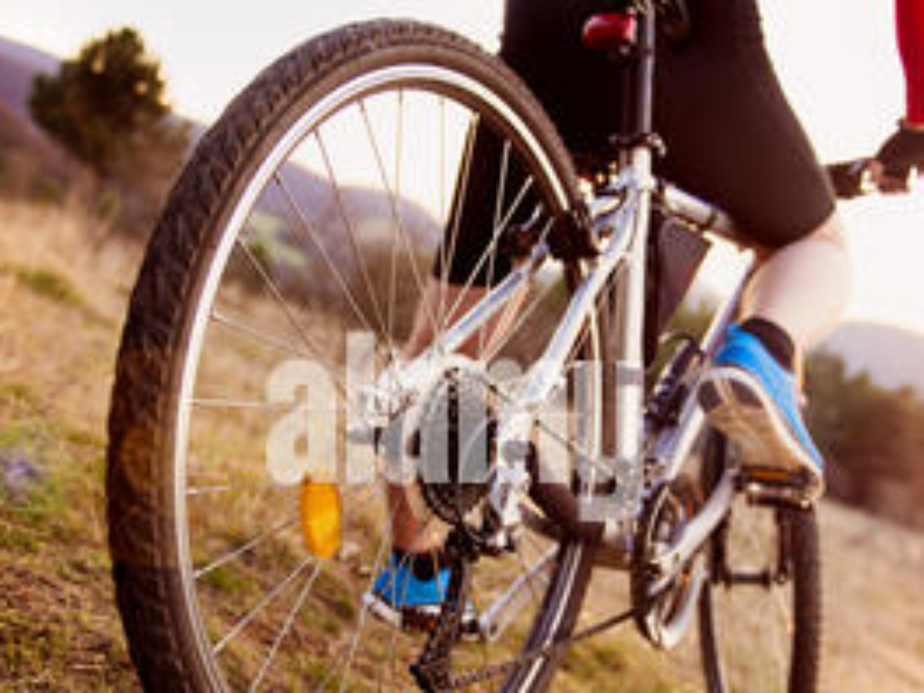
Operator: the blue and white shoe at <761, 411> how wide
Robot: Approx. 9.1 cm.
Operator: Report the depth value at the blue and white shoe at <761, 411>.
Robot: Approx. 101.0 cm.
